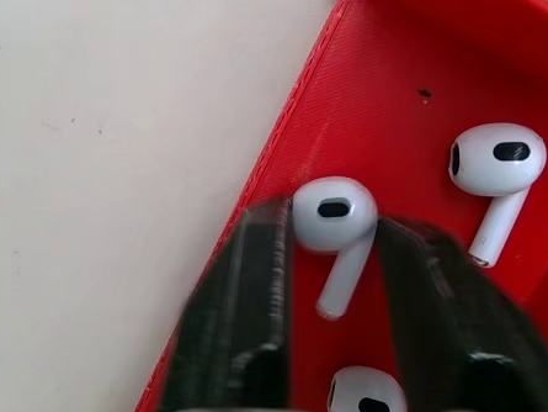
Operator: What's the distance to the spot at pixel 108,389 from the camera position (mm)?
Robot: Maybe 112 millimetres.
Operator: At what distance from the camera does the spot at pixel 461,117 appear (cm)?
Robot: Looks like 9.7 centimetres.
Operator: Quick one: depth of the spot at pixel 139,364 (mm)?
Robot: 110 millimetres or so.
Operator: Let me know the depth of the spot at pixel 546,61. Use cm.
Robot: Estimated at 8.2 centimetres.
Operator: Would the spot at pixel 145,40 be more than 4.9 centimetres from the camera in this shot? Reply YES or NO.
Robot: YES
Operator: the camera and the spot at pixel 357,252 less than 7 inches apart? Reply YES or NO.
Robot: YES
